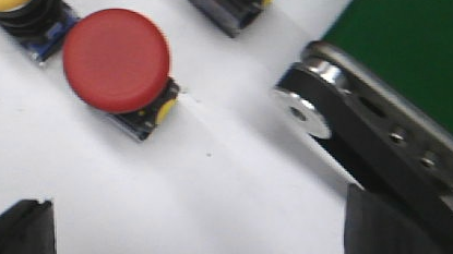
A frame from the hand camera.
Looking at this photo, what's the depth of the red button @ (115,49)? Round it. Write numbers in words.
nineteen centimetres
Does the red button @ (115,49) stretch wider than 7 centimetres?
no
